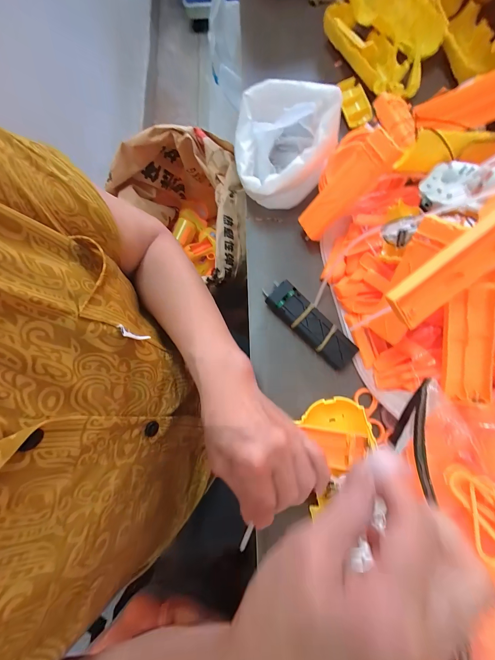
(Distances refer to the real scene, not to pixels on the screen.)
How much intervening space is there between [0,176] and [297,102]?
29.0 cm

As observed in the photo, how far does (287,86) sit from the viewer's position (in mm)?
272

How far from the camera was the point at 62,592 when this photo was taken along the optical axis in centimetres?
16.4

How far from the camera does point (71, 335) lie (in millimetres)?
174

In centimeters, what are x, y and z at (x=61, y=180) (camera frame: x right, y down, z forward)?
(-13.2, -10.8, 19.9)

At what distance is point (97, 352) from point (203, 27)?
5.566ft

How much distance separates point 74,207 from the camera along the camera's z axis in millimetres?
207

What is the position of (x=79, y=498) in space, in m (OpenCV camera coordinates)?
(-0.103, 0.103, 0.175)

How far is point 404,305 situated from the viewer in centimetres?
19.6

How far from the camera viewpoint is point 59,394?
17.0 centimetres

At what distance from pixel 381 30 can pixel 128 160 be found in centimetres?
54.9

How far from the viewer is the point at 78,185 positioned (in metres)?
0.210

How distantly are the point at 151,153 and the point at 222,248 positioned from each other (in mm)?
350

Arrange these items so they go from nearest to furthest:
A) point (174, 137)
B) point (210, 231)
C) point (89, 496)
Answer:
1. point (89, 496)
2. point (174, 137)
3. point (210, 231)

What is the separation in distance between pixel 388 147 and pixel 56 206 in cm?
26.6

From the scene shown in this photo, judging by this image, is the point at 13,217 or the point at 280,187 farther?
the point at 280,187

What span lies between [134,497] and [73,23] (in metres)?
1.191

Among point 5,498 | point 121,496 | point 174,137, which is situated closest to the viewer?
point 5,498

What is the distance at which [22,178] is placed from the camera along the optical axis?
17.6 centimetres

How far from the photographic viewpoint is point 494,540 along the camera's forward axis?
0.606ft

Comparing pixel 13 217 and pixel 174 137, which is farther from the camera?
pixel 174 137

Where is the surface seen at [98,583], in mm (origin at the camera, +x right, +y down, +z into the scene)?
(-99, 171, 192)

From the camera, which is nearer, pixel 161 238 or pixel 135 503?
pixel 135 503
